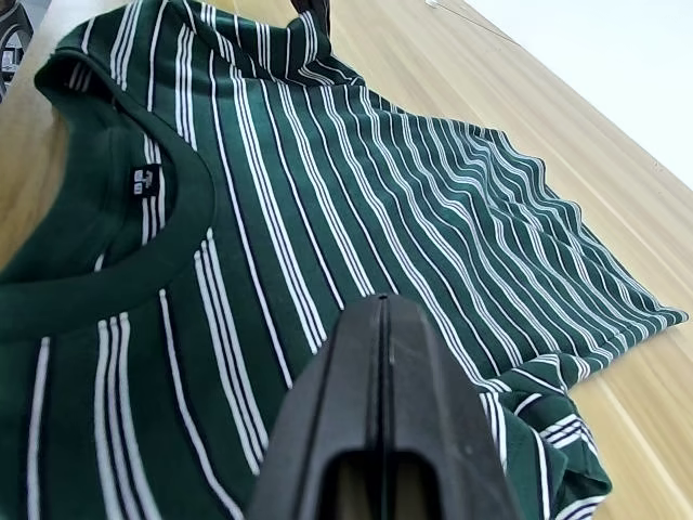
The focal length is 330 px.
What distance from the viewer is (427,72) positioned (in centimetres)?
47.0

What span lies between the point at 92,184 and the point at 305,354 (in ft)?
0.43

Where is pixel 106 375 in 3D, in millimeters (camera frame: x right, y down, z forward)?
(-91, 36, 121)

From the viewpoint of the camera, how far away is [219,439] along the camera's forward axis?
0.400ft

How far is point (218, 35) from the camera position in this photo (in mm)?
256

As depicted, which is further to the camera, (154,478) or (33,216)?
(33,216)

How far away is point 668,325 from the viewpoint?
30.3 centimetres

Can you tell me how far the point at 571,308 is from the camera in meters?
0.26

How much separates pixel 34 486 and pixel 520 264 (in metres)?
0.30

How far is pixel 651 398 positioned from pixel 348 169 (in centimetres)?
28.4

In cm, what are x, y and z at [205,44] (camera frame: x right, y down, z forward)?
(-11.5, -18.0, 25.5)

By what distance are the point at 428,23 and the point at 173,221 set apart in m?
0.70

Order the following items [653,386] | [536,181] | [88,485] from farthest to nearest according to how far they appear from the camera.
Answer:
[536,181] > [653,386] > [88,485]

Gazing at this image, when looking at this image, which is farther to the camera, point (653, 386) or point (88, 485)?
point (653, 386)

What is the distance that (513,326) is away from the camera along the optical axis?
224mm

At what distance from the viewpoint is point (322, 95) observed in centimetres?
30.1

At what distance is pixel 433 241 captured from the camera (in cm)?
24.9

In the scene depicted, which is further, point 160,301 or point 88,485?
point 160,301

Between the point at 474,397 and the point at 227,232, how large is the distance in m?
0.15

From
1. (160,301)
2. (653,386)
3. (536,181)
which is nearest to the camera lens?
(160,301)

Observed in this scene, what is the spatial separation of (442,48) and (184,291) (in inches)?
24.50

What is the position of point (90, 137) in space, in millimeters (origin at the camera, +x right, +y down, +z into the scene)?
(-138, -73, 172)

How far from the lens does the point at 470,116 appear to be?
436 millimetres
